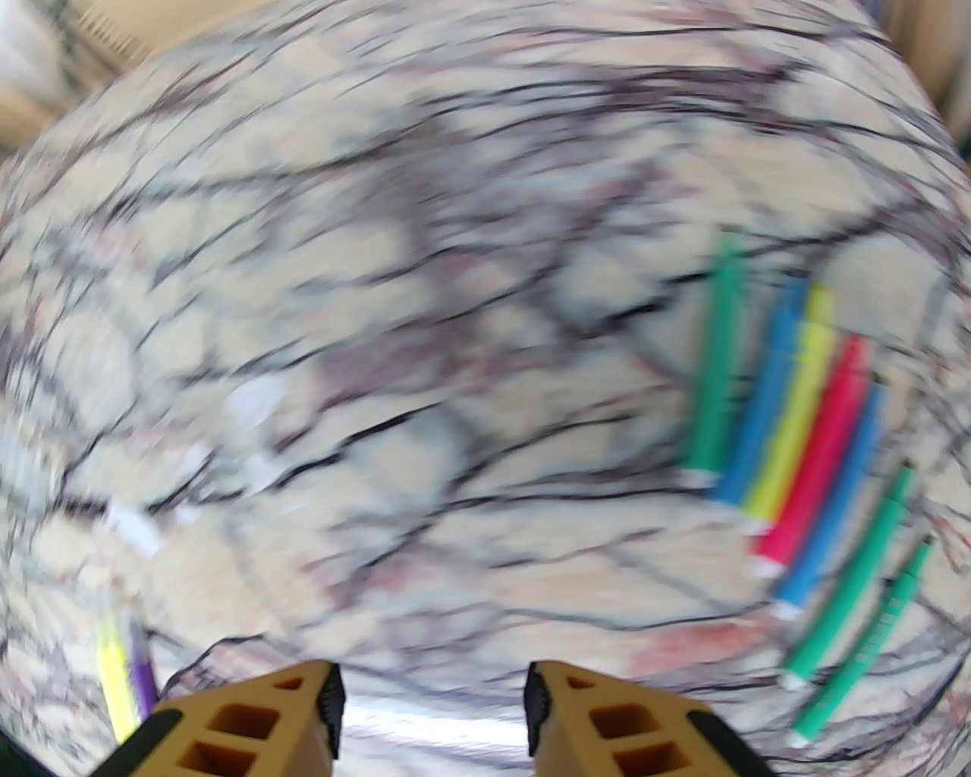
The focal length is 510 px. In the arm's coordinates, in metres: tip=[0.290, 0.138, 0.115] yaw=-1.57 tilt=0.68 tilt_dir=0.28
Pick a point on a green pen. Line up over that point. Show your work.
Green pen: at (804, 659)
Where the gripper would land: (507, 559)
Offset right in the image ~ 0.137 m
Offset up in the image ~ -0.057 m
Image right, in the arm's axes = (cos(yaw), sin(yaw)) = (cos(-1.57), sin(-1.57)) = (0.001, -1.000)
Image up, in the arm's axes = (-sin(yaw), cos(yaw)) = (1.000, 0.001)
Move = offset right * image right + offset up * image up = 0.137 * (0.001, -1.000) + (-0.057) * (1.000, 0.001) = (-0.057, -0.137) m
Target = tip + move = (0.290, 0.138) + (-0.057, -0.137) = (0.233, 0.001) m
Length of the move = sqrt((-0.057)**2 + (-0.137)**2) = 0.148 m
Lined up to begin with (within 0.02 m)? 0.148 >= 0.02, so no
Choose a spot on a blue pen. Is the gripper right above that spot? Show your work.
Blue pen: at (763, 408)
Where the gripper would land: (507, 559)
Offset right in the image ~ 0.112 m
Offset up in the image ~ 0.056 m
Image right, in the arm's axes = (cos(yaw), sin(yaw)) = (cos(-1.57), sin(-1.57)) = (0.001, -1.000)
Image up, in the arm's axes = (-sin(yaw), cos(yaw)) = (1.000, 0.001)
Move = offset right * image right + offset up * image up = 0.112 * (0.001, -1.000) + 0.056 * (1.000, 0.001) = (0.056, -0.112) m
Target = tip + move = (0.290, 0.138) + (0.056, -0.112) = (0.346, 0.026) m
Length of the move = sqrt(0.056**2 + (-0.112)**2) = 0.125 m
Lined up (within 0.02 m)? 0.125 >= 0.02, so no
